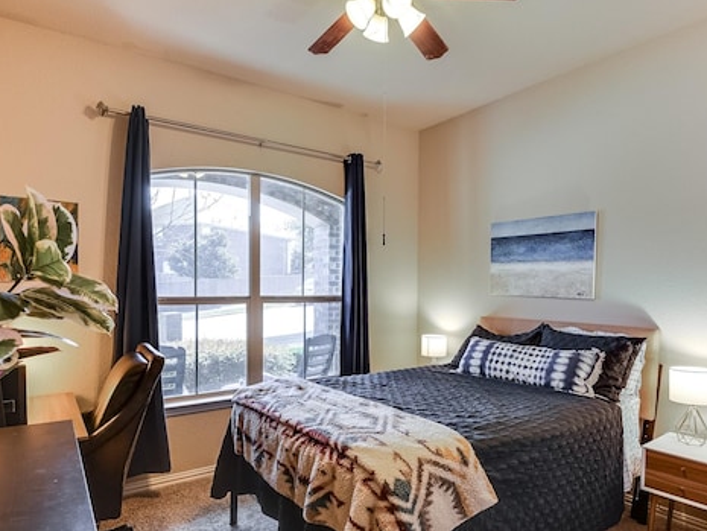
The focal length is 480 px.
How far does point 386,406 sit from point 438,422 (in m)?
0.30

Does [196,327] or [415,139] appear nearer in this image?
[196,327]

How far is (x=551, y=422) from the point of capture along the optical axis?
7.24 ft

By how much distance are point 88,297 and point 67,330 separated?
8.55ft

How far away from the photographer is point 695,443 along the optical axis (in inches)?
96.3

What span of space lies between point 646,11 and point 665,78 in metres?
0.47

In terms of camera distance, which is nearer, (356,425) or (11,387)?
(356,425)

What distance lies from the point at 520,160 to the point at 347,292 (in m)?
1.75

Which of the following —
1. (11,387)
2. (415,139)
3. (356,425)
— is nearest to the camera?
(356,425)

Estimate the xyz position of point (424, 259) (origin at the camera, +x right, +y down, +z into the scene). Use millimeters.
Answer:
(696, -56, 4648)

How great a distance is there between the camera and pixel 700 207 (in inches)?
107

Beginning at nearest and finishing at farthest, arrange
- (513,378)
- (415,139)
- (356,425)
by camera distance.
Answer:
1. (356,425)
2. (513,378)
3. (415,139)

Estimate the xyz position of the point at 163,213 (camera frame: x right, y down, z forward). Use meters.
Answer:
(-1.33, -0.36, 3.48)

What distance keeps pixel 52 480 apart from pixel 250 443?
1.29 metres

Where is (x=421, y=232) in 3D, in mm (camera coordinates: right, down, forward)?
(673, -323, 4701)

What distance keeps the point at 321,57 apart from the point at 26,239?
2785mm

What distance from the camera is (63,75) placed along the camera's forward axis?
10.2ft

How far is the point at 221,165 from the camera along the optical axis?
3626 mm

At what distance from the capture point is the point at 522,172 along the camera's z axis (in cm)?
375

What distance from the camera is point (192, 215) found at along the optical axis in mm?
3583

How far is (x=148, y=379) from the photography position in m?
2.37

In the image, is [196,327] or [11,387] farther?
[196,327]

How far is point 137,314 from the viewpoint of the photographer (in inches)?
124
